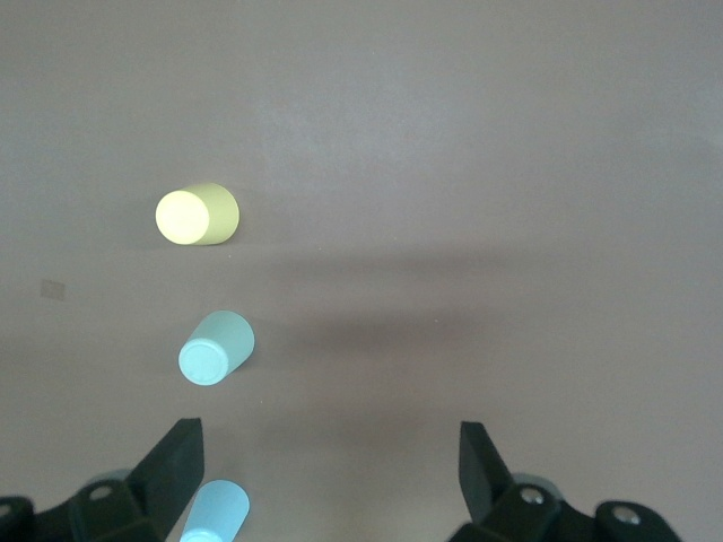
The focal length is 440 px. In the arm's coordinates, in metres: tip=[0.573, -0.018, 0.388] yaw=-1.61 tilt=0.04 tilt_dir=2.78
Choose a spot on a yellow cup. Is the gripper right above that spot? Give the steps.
Yellow cup: pixel (199, 213)
Spot straight below the gripper: (357, 271)
Gap right in the image ~ -0.163 m
Gap up in the image ~ 0.075 m
Image right, in the arm's axes = (cos(yaw), sin(yaw)) = (cos(-1.61), sin(-1.61)) = (-0.039, -0.999)
Image up, in the arm's axes = (-sin(yaw), cos(yaw)) = (0.999, -0.039)
Move = gap right * image right + gap up * image up = -0.163 * (-0.039, -0.999) + 0.075 * (0.999, -0.039) = (0.081, 0.160) m
Target = tip + move = (0.573, -0.018) + (0.081, 0.160) = (0.654, 0.142) m
Length of the move = sqrt(0.081**2 + 0.160**2) = 0.179 m
Lined up (within 0.02 m)? 0.179 >= 0.02, so no
